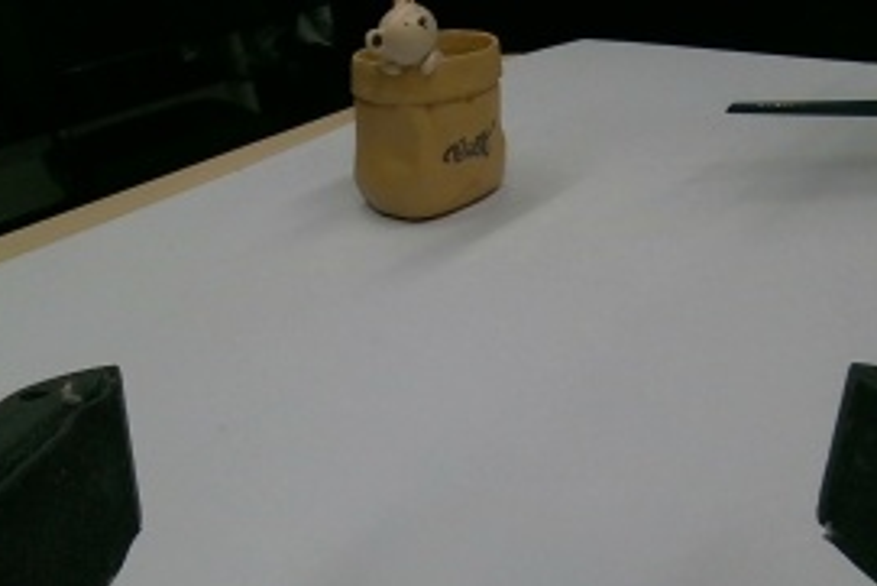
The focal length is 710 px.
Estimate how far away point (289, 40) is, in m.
1.427
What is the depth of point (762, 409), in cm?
23.4
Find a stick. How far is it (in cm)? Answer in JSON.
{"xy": [862, 108], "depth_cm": 35.7}
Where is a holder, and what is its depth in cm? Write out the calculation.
Pixel: (428, 124)
Endpoints: (358, 113), (500, 108)
Size in the image = sqrt((500 - 358)^2 + (113 - 108)^2) = 142 px
Actual size ≈ 7.4 cm
Distance = focal length * actual size / size in the image = 710 * 7.4 / 142 = 37.0 cm
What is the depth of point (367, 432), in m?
0.243
